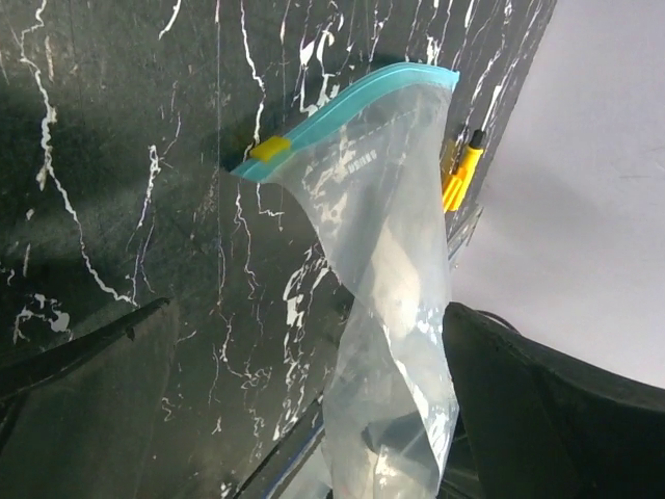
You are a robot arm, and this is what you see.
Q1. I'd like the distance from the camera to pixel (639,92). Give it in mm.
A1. 611 millimeters

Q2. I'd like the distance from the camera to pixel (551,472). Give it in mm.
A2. 83 millimeters

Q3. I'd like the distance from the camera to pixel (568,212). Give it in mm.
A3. 741 millimeters

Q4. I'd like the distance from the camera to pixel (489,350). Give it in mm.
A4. 110 millimeters

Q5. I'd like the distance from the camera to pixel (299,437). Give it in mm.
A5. 470 millimeters

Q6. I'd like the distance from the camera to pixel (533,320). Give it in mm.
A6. 883 millimeters

